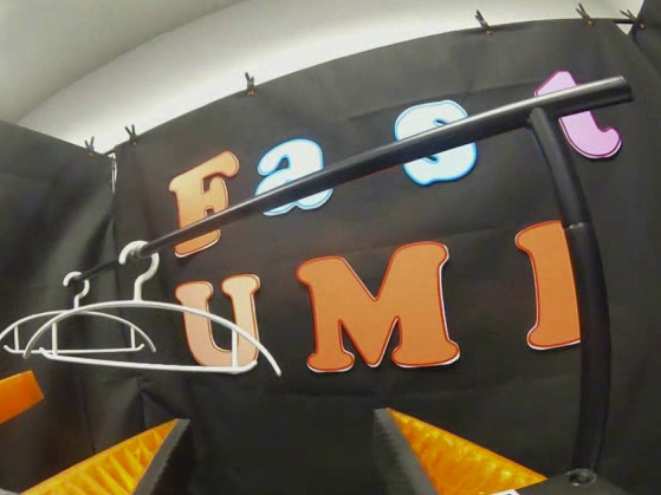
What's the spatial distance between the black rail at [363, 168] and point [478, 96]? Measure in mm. 791 mm
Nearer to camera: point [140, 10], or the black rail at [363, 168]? the black rail at [363, 168]
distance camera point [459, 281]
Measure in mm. 825 mm
